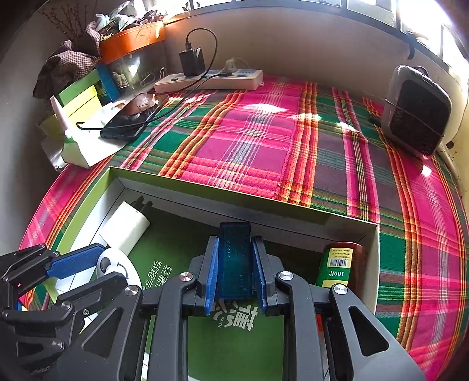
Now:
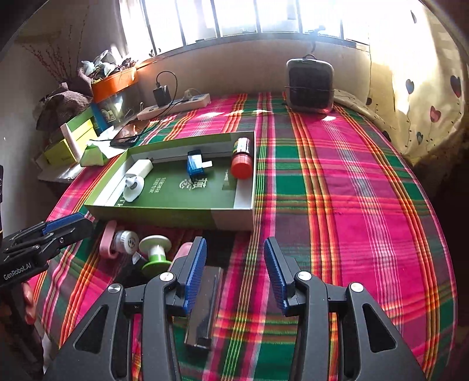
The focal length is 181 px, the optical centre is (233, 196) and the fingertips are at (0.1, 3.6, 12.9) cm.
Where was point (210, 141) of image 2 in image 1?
[269, 209]
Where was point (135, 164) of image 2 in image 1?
[118, 216]
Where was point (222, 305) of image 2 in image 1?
out of view
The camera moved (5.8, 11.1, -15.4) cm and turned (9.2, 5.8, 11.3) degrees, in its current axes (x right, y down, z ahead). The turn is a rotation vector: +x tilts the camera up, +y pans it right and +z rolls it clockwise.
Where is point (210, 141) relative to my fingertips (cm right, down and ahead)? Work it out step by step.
In image 1: (269, 209)
Lens distortion: small
Corrected for the turn = (269, 209) rotated by (-9.2, -5.8, -11.3) degrees = (256, 233)
Shift in y = 233 - 141 = 92 px
Pixels from centre = 233 - 196 = 37 px
Depth = (focal length * move down - pixels from centre * move ahead) / shift = (181 * 11.1 - 37 * (-15.4)) / 92 = (2009.1 - (-569.8)) / 92 = 2578.9 / 92 = 28.0 cm
Right of the camera: about -3.7 cm
Down from the camera: about -8.8 cm
From the fingertips = (right, down, depth) - fingertips = (-3.7, -8.8, 28.0) - (0.1, 3.6, 12.9) = (-3.8, -12.4, 15.1) cm
Is that point where the fingertips would close? no
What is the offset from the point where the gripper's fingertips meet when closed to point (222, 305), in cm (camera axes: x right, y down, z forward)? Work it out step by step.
In image 1: out of view, so can't triangulate
Depth: about 13.3 cm
Right of the camera: about -0.9 cm
Down from the camera: about 9.2 cm
From the fingertips = (right, down, depth) - fingertips = (-0.9, 9.2, 13.3) - (0.1, 3.6, 12.9) = (-1.0, 5.6, 0.4) cm
Is that point where the fingertips would close? no
